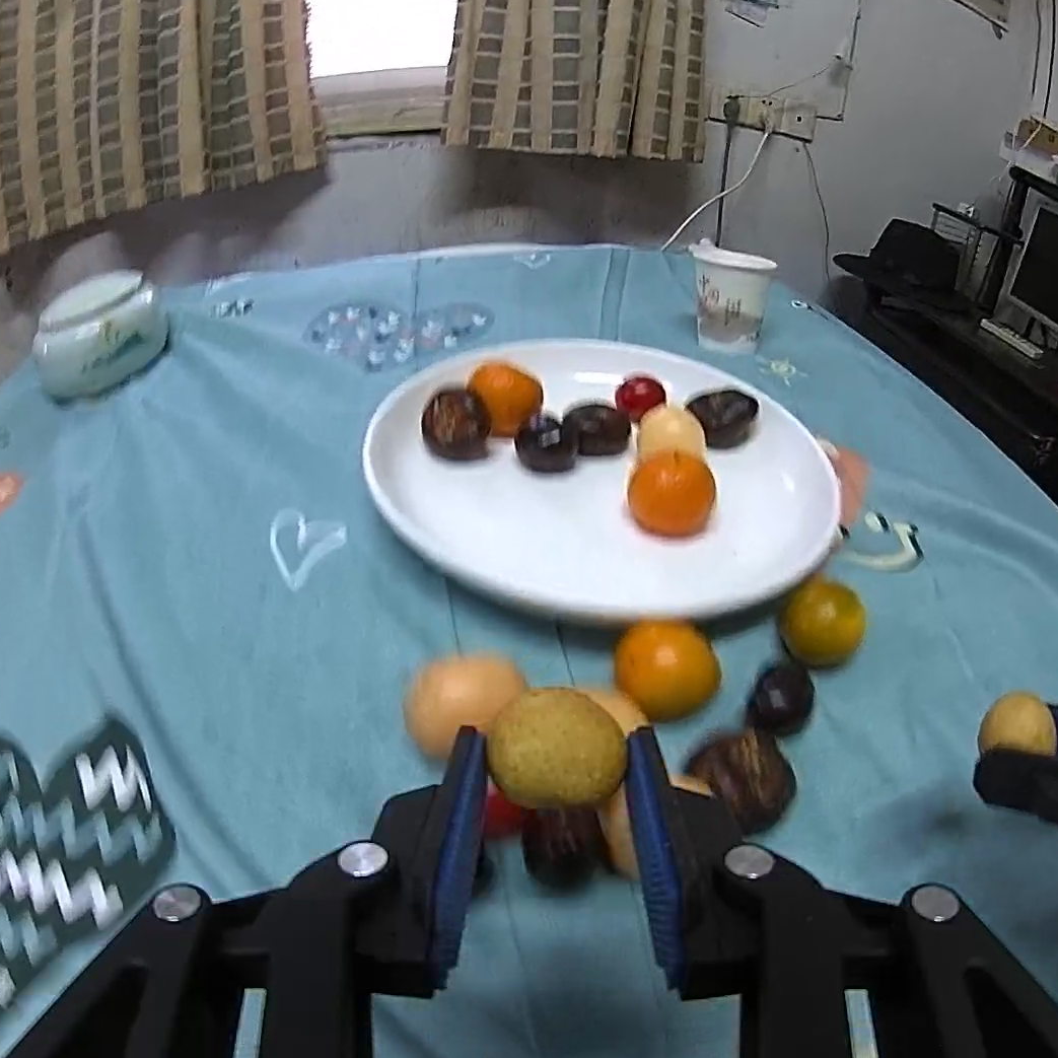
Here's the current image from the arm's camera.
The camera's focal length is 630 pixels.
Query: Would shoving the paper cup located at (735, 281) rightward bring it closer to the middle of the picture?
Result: no
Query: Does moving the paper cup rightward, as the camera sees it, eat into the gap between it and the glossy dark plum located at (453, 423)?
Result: no
